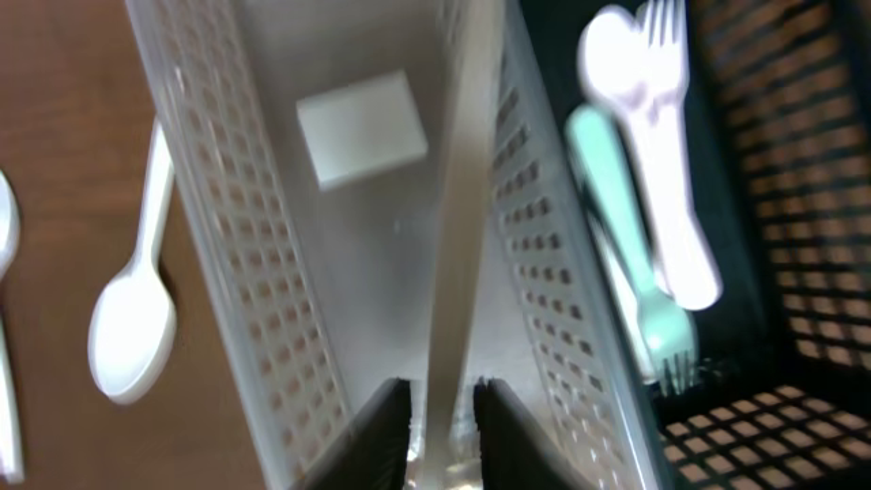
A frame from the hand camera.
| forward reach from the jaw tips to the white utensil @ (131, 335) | 11.6 centimeters |
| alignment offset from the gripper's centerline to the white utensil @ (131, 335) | left 16.2 centimeters and down 7.3 centimeters |
